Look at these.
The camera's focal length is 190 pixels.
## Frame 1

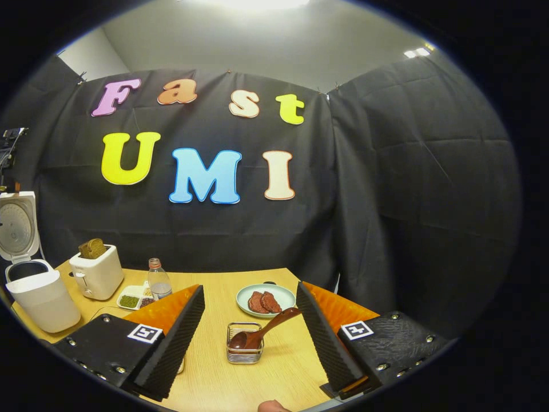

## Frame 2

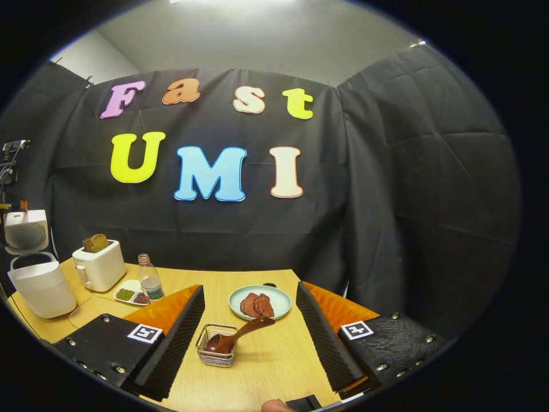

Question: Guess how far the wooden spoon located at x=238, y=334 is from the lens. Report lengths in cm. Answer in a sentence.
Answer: The range from the camera to the wooden spoon located at x=238, y=334 is 25.3 cm.

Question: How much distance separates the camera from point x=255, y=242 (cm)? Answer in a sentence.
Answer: Point x=255, y=242 sits 86.9 cm from the camera.

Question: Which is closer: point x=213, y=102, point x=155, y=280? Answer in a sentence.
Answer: Between point x=213, y=102 and point x=155, y=280, the one that comes first in depth is point x=155, y=280.

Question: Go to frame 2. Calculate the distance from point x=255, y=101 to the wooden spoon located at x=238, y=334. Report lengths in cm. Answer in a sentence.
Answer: The segment joining point x=255, y=101 and the wooden spoon located at x=238, y=334 has a length of 114.2 cm.

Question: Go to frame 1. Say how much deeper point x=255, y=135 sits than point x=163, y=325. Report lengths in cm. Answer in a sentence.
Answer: The offset in depth of point x=255, y=135 relative to point x=163, y=325 is 86.7 cm.

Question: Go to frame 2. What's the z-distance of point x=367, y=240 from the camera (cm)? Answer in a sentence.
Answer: The depth of point x=367, y=240 is 74.4 cm.

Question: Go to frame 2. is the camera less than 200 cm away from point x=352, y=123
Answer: Yes

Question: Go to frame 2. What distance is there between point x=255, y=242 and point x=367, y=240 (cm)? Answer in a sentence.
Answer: A straight line from point x=255, y=242 to point x=367, y=240 would be 52.8 cm long.

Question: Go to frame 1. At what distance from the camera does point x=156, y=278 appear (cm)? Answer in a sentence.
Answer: Along the camera's viewing axis, point x=156, y=278 is 36.7 cm out.

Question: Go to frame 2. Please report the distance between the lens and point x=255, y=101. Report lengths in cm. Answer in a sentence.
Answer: The range from the camera to point x=255, y=101 is 89.7 cm.

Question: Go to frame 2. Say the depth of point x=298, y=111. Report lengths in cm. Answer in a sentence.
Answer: The z-distance from the camera to point x=298, y=111 is 95.4 cm.

